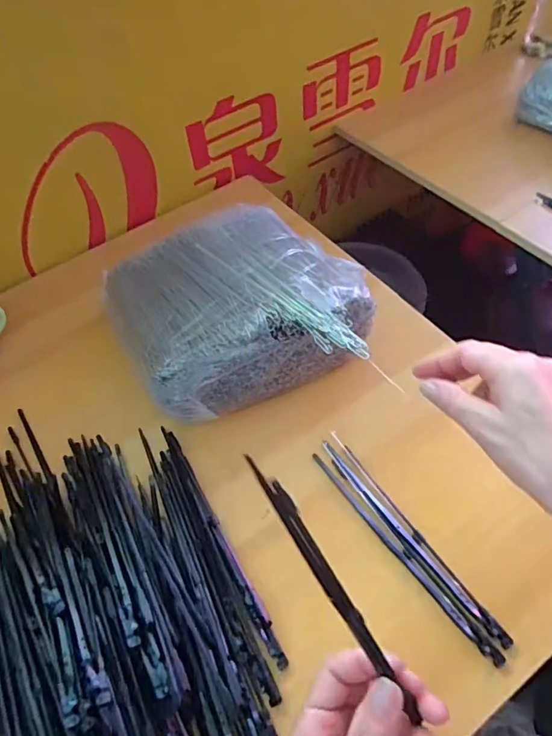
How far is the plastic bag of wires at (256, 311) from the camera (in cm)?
45.3
